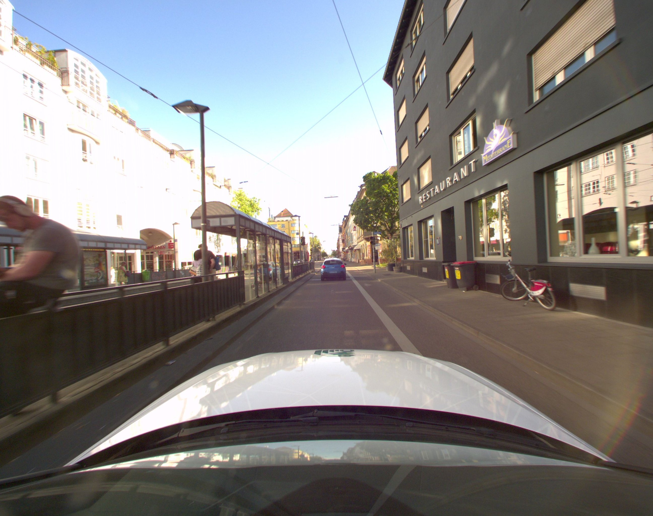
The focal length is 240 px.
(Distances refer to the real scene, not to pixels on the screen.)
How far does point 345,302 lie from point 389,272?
11.5 metres

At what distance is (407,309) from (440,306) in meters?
0.88

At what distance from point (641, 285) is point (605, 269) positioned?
576mm

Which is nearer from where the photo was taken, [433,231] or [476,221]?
[476,221]

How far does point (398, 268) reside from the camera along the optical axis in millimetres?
18928

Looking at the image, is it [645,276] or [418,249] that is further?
[418,249]

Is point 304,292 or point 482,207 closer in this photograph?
point 482,207

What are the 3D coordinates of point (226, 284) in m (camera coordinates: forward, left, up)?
(5.68, 2.44, -0.63)

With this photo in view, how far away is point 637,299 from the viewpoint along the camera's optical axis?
4225 mm

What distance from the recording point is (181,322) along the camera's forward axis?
4031mm

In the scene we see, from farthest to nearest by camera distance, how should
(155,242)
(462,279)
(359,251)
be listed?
(359,251), (155,242), (462,279)

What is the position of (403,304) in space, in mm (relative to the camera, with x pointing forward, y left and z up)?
(7510, -2232, -1466)

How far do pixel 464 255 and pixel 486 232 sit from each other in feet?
4.17

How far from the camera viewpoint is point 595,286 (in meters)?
4.96

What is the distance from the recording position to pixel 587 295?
16.8ft

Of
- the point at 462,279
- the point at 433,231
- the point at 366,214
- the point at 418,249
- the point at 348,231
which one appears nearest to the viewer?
the point at 462,279

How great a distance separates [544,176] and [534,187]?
1.18 feet

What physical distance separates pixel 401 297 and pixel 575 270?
15.0ft

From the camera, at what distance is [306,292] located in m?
10.9

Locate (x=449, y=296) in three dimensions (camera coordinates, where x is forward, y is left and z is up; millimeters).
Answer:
(7949, -3848, -1286)

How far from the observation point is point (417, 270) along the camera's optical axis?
50.4 feet

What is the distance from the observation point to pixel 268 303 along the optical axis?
788 cm

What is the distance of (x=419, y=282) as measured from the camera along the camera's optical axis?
39.6 ft
